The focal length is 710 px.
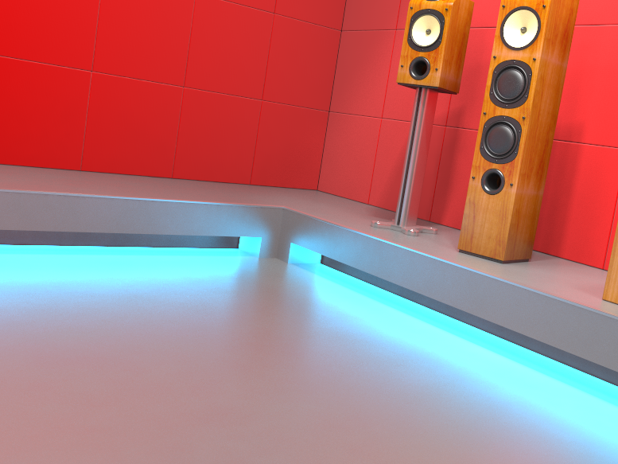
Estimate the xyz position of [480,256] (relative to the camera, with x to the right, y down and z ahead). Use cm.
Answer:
(66, 9, 271)

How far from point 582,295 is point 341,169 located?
221 cm

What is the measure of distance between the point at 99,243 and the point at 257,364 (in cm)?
142

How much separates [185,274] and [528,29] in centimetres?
161

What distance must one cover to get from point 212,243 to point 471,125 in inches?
55.0

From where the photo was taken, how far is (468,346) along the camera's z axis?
7.84ft

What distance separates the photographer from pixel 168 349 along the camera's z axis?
1.93 meters

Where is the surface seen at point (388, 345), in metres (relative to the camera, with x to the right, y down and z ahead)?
(0.25, 0.36, 2.27)

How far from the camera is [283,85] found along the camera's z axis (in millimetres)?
4154

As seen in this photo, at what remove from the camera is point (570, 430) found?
1785mm

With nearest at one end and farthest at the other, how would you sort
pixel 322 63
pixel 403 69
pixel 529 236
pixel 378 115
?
pixel 529 236 < pixel 403 69 < pixel 378 115 < pixel 322 63

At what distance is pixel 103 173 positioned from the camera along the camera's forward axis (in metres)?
3.63

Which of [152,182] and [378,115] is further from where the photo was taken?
[378,115]

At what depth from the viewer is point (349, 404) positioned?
1.74 metres

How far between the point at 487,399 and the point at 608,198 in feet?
4.43

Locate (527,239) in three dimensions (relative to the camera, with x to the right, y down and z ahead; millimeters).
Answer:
(857, 31, 2750)

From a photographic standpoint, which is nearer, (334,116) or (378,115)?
(378,115)

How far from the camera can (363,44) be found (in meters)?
4.14

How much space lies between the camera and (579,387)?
214 cm

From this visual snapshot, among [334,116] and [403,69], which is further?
[334,116]

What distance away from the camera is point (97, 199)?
283cm

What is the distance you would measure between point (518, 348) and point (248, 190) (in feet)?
6.11

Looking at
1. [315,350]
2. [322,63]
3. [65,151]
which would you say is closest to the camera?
[315,350]
